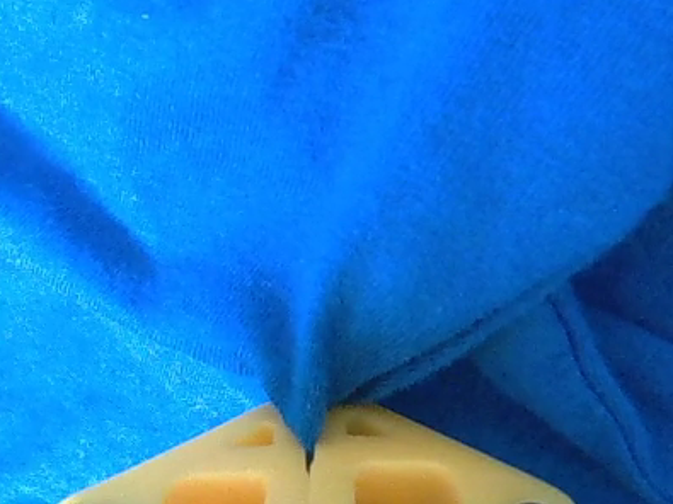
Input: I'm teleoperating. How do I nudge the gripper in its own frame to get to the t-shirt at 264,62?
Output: 0.005 m left, then 0.052 m up, then 0.005 m forward
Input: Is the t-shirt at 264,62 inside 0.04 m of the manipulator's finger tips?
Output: no
